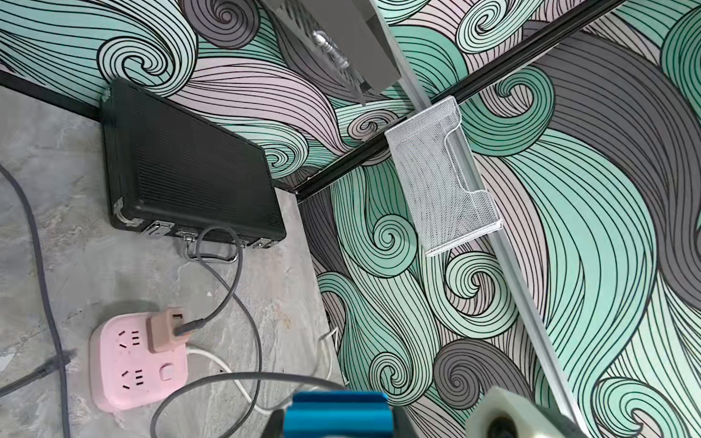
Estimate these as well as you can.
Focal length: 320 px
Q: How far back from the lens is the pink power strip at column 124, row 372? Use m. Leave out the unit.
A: 0.334
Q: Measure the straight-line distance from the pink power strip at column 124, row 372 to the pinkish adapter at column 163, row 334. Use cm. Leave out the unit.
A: 5.2
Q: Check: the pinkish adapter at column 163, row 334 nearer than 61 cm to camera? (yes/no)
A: Yes
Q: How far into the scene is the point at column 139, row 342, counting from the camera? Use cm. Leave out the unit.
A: 36.0
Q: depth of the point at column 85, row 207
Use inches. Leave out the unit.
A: 15.8
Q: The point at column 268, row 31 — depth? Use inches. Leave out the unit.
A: 19.6
